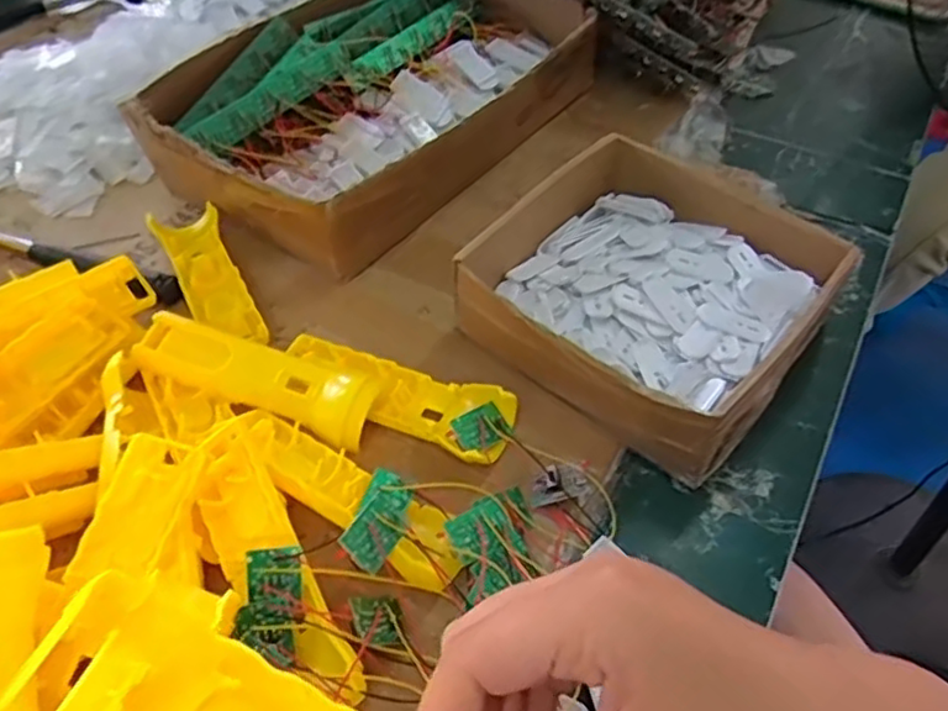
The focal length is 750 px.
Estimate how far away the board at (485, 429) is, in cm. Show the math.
Endpoints: (455, 442), (503, 416)
Physical size ≈ 3.4 cm
Size in pixels = √((503 − 455)² + (442 − 416)²) = 55 px
Distance from the camera = focal length × physical size ÷ size in pixels = 750 × 3.4 ÷ 55 = 46.4 cm
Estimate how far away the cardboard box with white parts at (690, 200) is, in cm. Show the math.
Endpoints: (503, 213), (775, 395)
Physical size ≈ 22.8 cm
Size in pixels = √((775 − 503)² + (395 − 213)²) = 327 px
Distance from the camera = focal length × physical size ÷ size in pixels = 750 × 22.8 ÷ 327 = 52.3 cm
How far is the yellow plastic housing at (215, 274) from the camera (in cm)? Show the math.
Endpoints: (207, 204), (267, 344)
Physical size ≈ 11.5 cm
Size in pixels = √((267 − 207)² + (344 − 204)²) = 152 px
Distance from the camera = focal length × physical size ÷ size in pixels = 750 × 11.5 ÷ 152 = 56.7 cm
